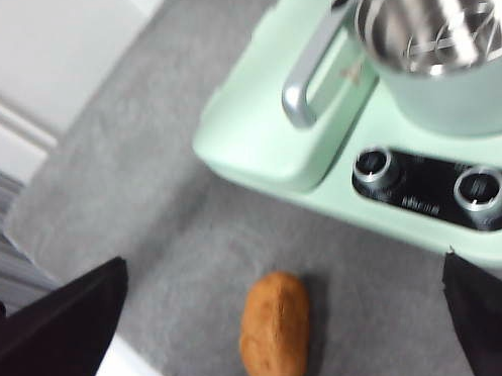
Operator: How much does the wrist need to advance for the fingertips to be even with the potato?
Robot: 17.8 centimetres.
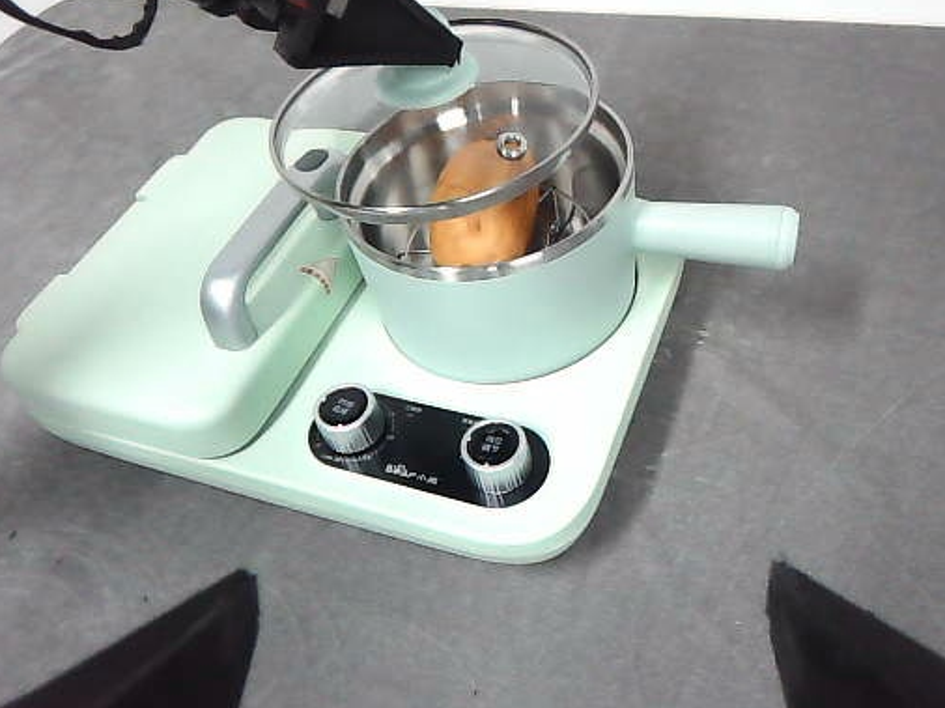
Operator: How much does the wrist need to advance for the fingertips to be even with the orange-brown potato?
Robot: 32.1 centimetres.
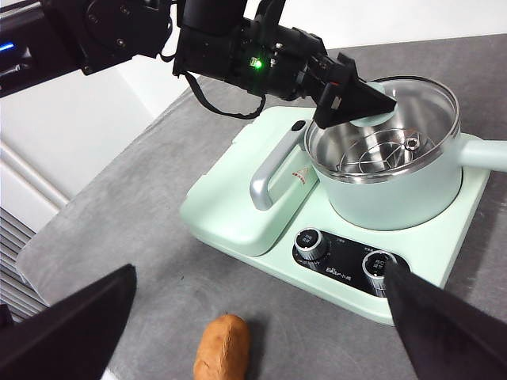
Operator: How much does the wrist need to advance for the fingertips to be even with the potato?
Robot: 19.5 centimetres.
